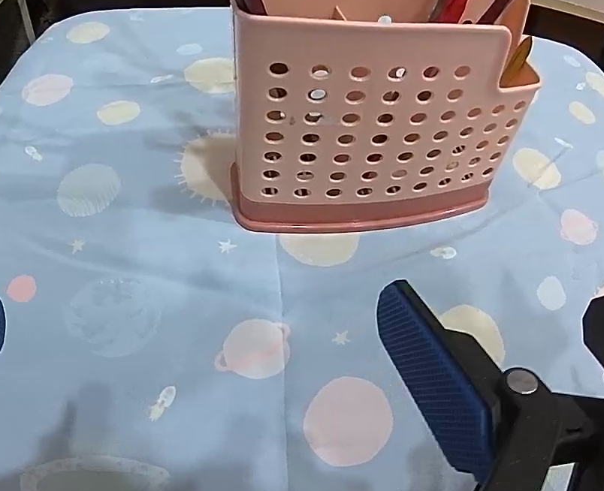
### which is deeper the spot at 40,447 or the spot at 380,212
spot at 380,212

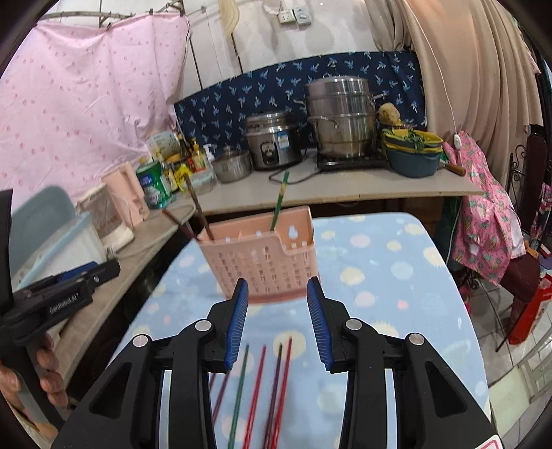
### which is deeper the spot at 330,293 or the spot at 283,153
spot at 283,153

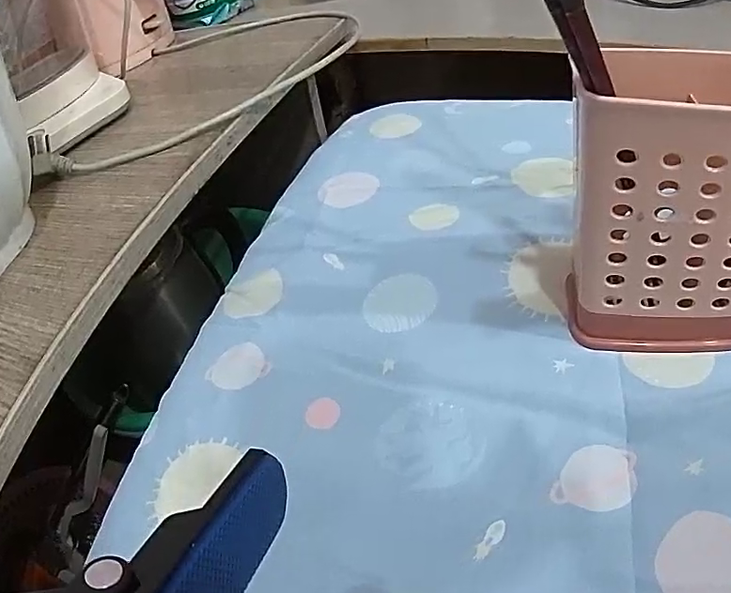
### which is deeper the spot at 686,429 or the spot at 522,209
spot at 522,209

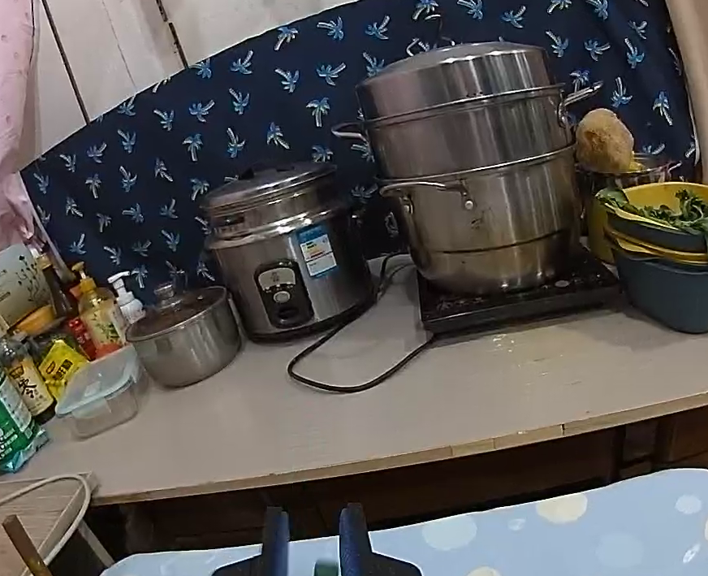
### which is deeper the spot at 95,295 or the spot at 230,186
spot at 95,295

